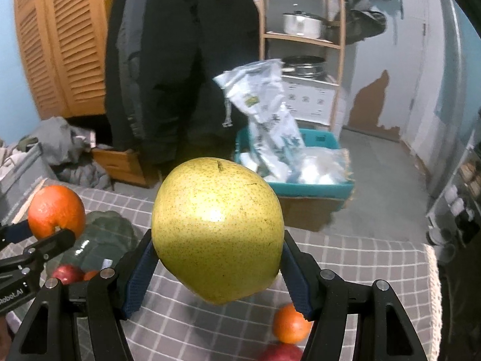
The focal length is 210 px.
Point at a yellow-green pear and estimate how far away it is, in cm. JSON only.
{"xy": [218, 229], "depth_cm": 8.3}
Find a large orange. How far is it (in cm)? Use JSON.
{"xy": [56, 210], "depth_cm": 13.5}
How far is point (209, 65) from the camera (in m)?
0.511
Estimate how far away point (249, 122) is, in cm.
53.2
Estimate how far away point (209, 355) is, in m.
0.229
